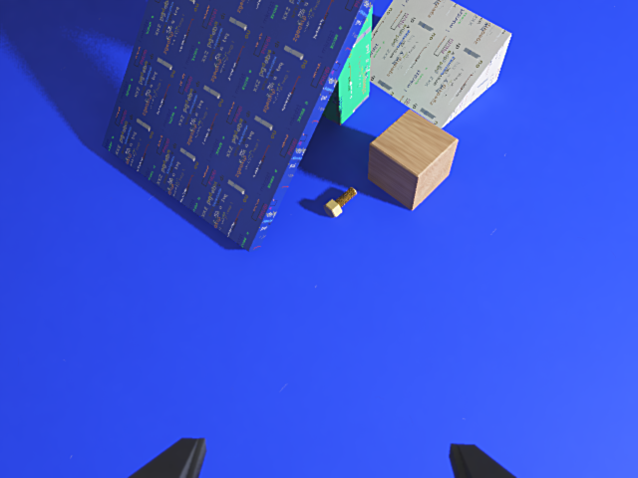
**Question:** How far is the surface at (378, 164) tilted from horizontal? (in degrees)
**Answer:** 90

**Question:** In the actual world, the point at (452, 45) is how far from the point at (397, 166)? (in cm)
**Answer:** 14.7

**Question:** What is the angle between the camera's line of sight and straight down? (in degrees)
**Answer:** 29

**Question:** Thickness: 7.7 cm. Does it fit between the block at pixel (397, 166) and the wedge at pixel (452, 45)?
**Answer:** No.

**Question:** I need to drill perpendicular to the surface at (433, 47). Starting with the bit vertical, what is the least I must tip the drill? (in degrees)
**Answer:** 33

